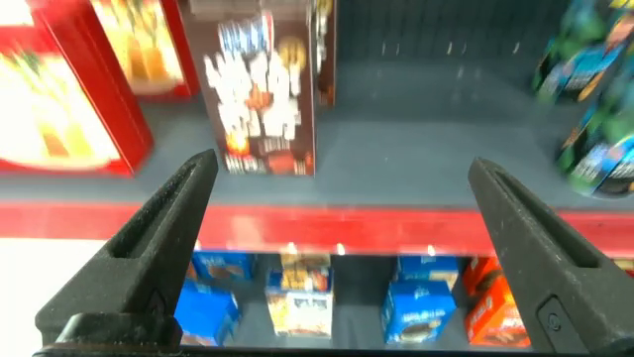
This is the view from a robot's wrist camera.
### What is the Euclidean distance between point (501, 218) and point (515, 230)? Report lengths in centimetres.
0.8 cm

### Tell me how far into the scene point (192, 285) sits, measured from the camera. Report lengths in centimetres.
61.1 cm

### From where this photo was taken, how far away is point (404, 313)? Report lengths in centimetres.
53.5 cm

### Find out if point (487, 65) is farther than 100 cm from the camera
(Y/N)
N

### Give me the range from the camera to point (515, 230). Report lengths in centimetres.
9.5 cm

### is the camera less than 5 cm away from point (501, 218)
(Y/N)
N

